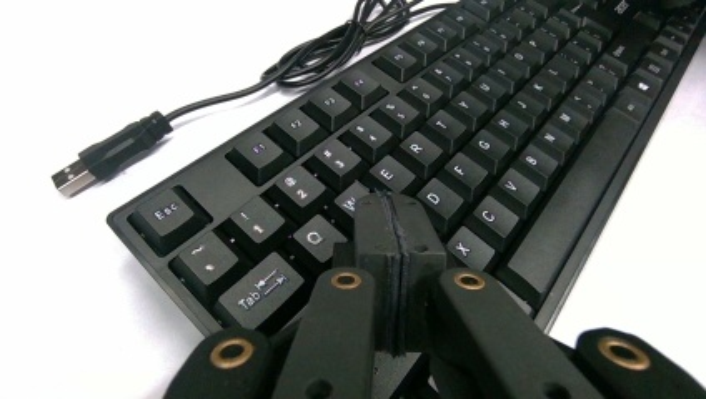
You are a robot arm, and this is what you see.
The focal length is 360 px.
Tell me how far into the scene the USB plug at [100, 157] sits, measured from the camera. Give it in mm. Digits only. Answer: 137
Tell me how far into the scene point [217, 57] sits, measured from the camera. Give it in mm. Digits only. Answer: 193
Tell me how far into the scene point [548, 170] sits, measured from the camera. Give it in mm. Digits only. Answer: 148
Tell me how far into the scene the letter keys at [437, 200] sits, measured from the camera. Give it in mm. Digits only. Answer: 132
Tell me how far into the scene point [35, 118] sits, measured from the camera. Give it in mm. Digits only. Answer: 155
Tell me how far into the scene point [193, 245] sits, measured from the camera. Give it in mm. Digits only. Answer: 110
